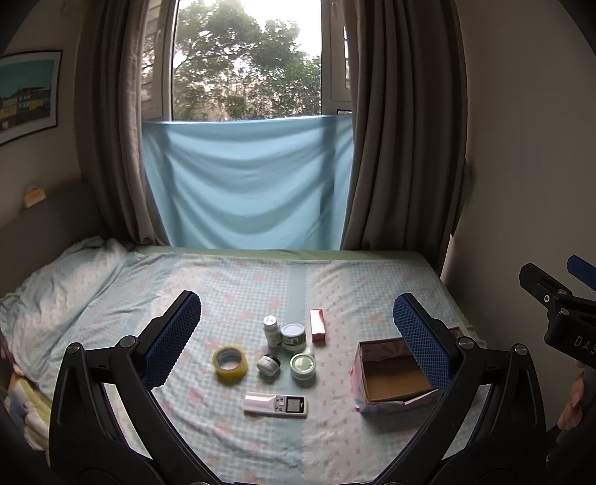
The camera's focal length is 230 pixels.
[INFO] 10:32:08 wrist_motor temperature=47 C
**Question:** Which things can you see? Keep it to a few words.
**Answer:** Tape roll, remote, jars, bottle, open box, bed, curtains

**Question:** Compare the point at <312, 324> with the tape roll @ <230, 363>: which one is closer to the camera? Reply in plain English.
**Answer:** Pretty sure it's the tape roll @ <230, 363>.

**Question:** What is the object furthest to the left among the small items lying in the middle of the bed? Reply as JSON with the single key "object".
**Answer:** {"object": "roll of yellow tape"}

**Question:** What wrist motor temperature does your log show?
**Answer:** The log shows a wrist motor temperature of 47 °C.

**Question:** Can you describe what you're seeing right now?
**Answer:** I'm looking over a bed with a few small containers, a roll of tape, a remote and an open box on it, in front of a curtained window.

